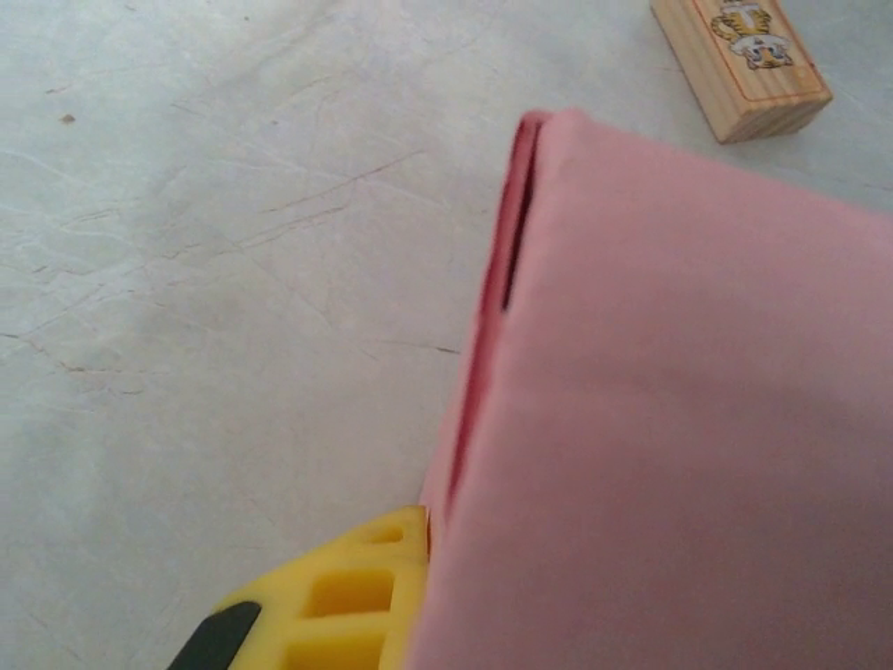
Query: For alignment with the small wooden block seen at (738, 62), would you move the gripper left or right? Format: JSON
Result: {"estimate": "right"}
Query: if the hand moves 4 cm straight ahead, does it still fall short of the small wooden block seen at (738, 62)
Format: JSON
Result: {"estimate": true}
